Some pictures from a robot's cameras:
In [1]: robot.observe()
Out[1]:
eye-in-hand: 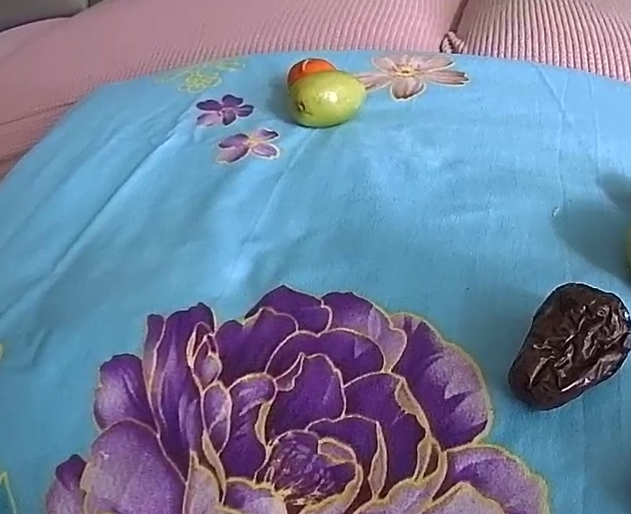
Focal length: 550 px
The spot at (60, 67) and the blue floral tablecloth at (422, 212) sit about 58 cm from each other.
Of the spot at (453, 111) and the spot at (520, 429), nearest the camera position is the spot at (520, 429).
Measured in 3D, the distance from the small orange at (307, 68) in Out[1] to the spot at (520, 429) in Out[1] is 29 cm.
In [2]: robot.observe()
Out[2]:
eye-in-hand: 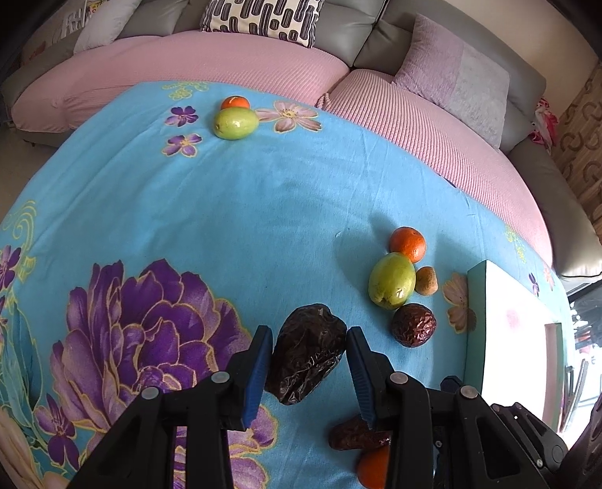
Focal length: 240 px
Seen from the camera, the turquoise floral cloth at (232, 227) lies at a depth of 19 cm.
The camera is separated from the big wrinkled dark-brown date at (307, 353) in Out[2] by 11 cm.
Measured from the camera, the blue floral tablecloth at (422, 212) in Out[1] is 28 cm away.
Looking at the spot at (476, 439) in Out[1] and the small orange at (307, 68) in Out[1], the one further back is the small orange at (307, 68) in Out[1].
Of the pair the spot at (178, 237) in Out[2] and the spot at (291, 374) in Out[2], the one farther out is the spot at (178, 237) in Out[2].
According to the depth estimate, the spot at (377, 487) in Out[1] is 17 cm from the camera.
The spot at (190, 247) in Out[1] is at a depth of 27 cm.
